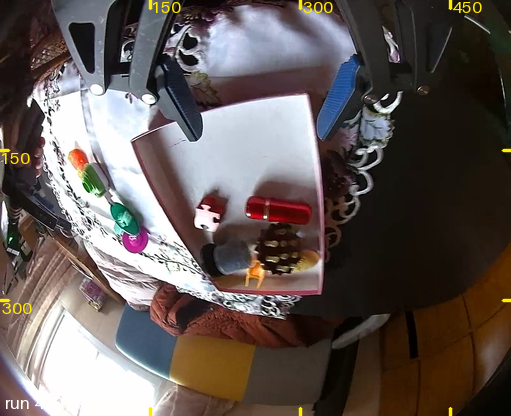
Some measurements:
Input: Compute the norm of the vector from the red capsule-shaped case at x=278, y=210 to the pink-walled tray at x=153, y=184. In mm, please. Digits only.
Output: 153
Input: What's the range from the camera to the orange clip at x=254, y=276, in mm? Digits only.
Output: 282
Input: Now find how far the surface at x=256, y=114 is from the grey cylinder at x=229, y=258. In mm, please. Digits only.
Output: 183
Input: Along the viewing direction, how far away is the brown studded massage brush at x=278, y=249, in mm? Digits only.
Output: 215
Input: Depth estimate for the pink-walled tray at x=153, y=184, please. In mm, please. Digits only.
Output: 215
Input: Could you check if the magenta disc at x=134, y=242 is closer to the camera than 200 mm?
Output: Nope
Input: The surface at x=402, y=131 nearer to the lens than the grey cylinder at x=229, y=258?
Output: Yep
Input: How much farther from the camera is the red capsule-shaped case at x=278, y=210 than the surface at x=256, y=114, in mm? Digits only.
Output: 33
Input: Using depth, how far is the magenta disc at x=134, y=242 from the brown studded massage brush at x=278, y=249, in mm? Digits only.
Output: 285
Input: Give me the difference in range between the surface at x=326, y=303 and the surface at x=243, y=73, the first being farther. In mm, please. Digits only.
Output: 218
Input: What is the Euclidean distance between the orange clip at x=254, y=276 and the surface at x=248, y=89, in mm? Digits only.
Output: 252
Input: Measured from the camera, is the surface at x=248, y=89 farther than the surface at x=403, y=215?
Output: Nope
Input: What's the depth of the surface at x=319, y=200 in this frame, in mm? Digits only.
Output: 191
